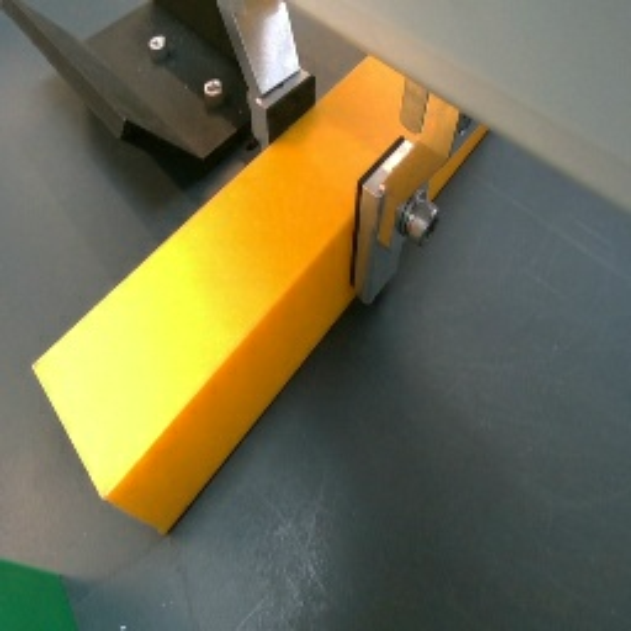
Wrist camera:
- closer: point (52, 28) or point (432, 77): Point (432, 77).
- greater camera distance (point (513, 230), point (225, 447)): Point (513, 230).
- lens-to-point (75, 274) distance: 16.2cm.
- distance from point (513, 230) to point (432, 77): 11.9cm.
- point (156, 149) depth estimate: 15.8cm.
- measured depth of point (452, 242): 15.8cm.
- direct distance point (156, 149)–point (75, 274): 5.3cm.
